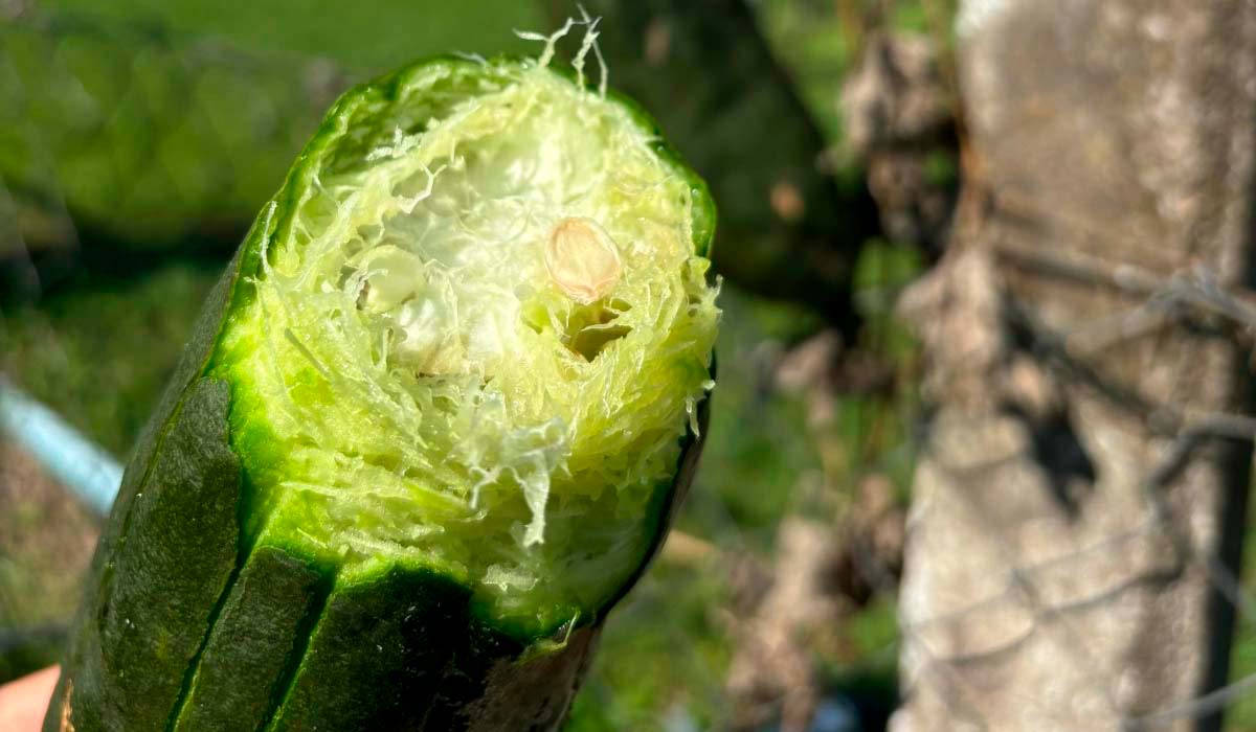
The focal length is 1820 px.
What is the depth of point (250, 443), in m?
0.22
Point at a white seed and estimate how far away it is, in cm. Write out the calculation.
Position in the image: (582, 260)
Edge pixels: (563, 219), (601, 298)
Apparent span = √((601 - 563)² + (298 - 219)²) = 88 px
Real span ≈ 1.1 cm
Distance from the camera = focal length · real span / apparent span = 1820 · 1.1 / 88 = 22.8 cm
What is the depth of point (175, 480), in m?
0.23
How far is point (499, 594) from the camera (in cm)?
22.8
